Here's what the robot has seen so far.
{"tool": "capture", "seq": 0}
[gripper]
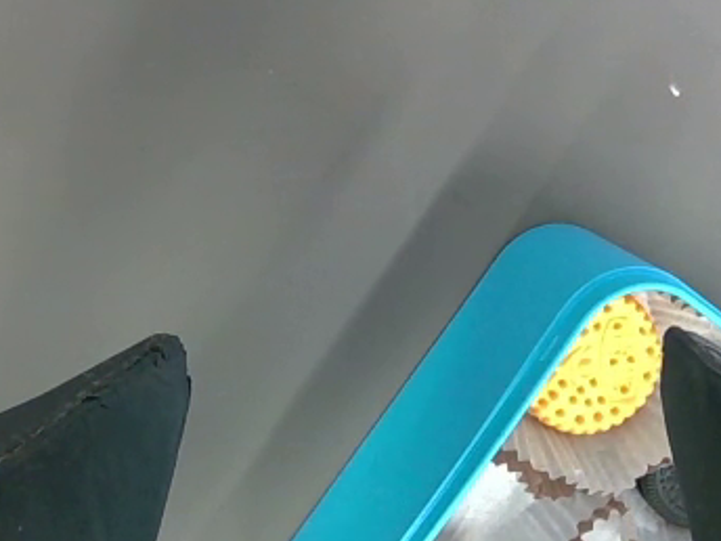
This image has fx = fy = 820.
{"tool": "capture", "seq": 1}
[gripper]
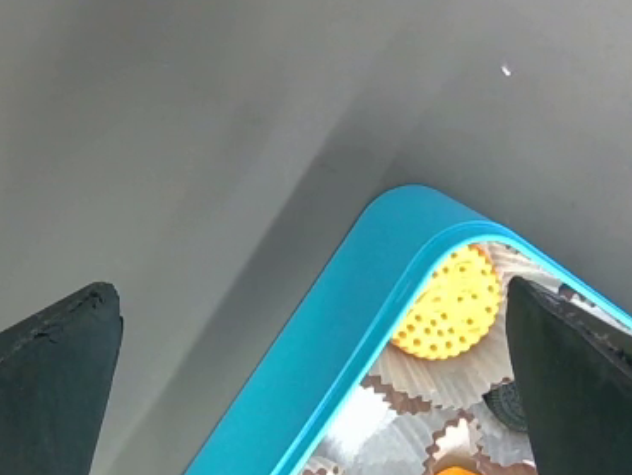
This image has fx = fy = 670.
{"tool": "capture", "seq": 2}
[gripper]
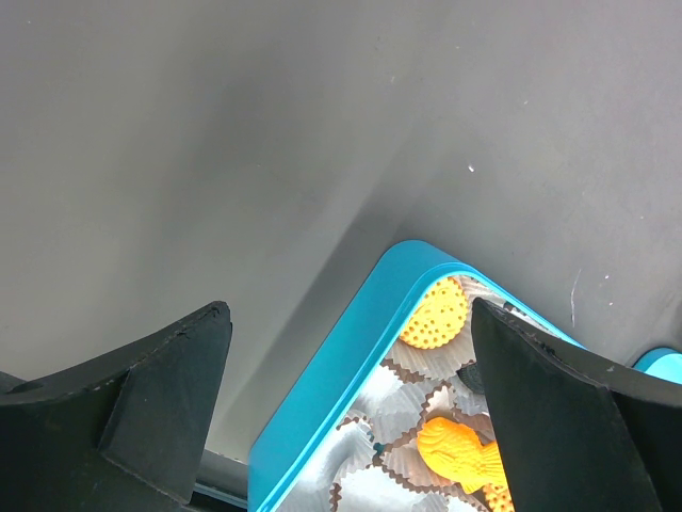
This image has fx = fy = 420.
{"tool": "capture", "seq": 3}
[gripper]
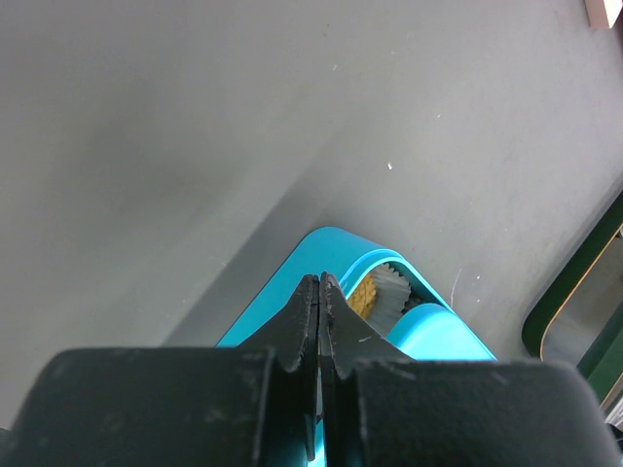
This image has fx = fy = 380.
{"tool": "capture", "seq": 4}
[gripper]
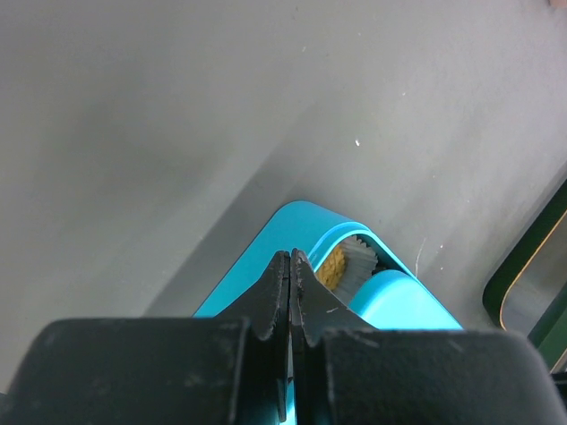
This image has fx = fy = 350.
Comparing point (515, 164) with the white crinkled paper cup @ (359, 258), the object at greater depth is point (515, 164).
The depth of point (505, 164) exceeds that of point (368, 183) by 6.5 cm.
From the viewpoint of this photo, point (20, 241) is 15.9 cm away.
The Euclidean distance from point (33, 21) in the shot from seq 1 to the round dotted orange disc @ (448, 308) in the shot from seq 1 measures 17.0 cm.
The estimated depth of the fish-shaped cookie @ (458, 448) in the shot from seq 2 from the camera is 25.6 cm.
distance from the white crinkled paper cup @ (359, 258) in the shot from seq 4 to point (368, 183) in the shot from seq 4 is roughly 5.3 cm
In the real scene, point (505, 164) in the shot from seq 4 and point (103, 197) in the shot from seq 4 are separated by 31.9 cm, point to point.
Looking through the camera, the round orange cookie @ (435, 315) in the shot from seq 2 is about 24.4 cm away.
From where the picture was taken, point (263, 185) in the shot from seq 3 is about 20.2 cm away.
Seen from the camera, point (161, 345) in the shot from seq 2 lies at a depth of 10.1 cm.
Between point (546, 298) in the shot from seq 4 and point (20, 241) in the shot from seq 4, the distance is 49.5 cm.
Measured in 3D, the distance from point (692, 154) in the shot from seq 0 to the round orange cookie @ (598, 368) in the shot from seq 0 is 7.3 cm.
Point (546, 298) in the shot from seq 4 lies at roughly 39.7 cm from the camera.
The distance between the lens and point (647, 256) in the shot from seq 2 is 28.5 cm.
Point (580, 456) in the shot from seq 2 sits 7.7 cm from the camera.
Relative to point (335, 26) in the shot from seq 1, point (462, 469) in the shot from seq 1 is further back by 4.2 cm.
